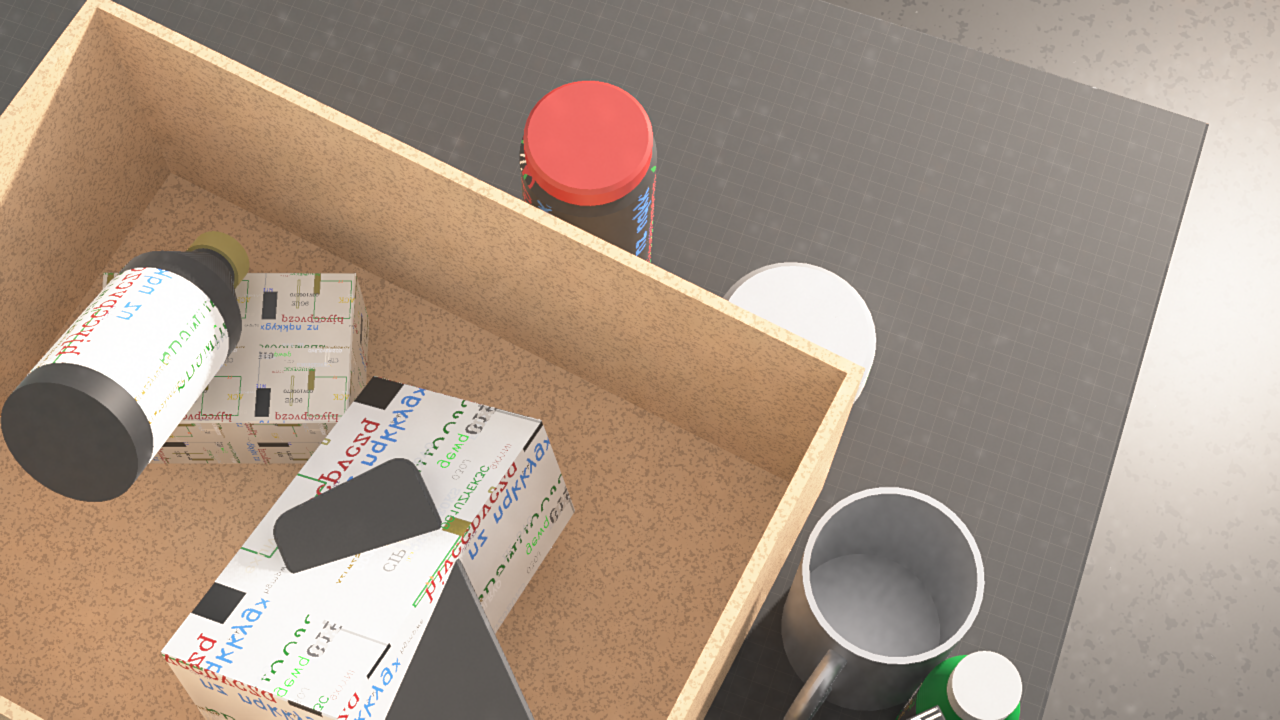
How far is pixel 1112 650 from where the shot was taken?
1.600 meters

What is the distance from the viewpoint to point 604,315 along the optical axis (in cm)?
90.8

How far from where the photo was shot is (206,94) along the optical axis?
0.914 m

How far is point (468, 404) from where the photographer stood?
35.58 inches

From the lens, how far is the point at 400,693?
82.6 centimetres

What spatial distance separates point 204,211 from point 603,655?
1.074 ft

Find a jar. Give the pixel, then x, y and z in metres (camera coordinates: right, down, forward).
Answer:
(592, 163), at (-0.022, -0.092, 0.885)

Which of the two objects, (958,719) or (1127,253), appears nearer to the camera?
(958,719)

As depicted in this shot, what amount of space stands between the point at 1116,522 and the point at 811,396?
0.850 meters

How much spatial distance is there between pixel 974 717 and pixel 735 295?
27.1 centimetres

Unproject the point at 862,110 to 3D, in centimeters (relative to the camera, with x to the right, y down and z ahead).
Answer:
(12.5, -14.0, 106.9)

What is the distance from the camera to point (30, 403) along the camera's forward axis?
0.809 metres

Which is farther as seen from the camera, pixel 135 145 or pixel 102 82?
pixel 135 145

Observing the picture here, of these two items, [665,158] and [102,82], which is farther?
[665,158]

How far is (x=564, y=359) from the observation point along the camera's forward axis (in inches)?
38.96

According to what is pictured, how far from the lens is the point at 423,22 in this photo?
1.084m

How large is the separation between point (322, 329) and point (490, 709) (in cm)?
22.6

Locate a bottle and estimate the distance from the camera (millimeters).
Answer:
[128,370], 818 millimeters

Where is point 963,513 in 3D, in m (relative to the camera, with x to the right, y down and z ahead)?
(0.167, 0.079, 0.982)
